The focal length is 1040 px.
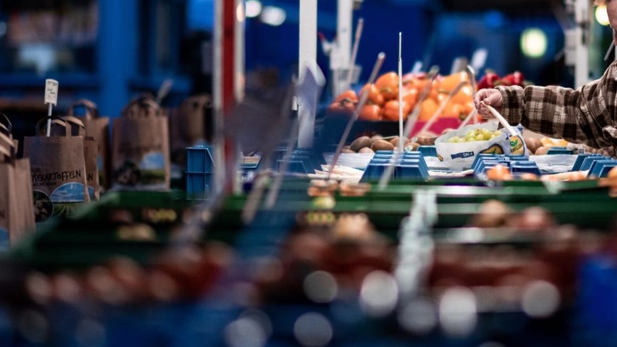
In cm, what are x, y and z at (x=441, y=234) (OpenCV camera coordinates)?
(34, 15, 262)

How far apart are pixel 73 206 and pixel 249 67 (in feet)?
50.6

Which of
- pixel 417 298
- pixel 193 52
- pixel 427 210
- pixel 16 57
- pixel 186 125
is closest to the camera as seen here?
pixel 417 298

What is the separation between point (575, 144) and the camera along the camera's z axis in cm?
557

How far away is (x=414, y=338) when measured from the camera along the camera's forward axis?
6.19ft

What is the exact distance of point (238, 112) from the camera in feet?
9.79

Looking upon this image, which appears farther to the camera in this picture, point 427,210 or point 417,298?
point 427,210

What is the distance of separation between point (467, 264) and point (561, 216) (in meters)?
0.80

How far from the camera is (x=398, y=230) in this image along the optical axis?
282 cm

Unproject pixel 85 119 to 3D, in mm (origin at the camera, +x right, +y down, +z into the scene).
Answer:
(-1436, -352, 6860)

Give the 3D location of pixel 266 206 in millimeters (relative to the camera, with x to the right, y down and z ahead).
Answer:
(-119, 95, 2994)

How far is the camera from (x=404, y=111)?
604cm

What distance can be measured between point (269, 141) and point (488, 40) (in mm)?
23952

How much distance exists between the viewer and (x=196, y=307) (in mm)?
2011

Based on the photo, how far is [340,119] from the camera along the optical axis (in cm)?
502

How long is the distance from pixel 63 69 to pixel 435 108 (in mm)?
12544

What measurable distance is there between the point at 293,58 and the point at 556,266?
19023 mm

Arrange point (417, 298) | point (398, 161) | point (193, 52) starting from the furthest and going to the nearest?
1. point (193, 52)
2. point (398, 161)
3. point (417, 298)

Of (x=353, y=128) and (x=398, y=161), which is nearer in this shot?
(x=398, y=161)

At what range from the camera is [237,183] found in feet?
11.2

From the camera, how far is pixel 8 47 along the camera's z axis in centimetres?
1758

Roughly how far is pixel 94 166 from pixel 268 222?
3703mm

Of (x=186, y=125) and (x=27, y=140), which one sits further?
(x=186, y=125)
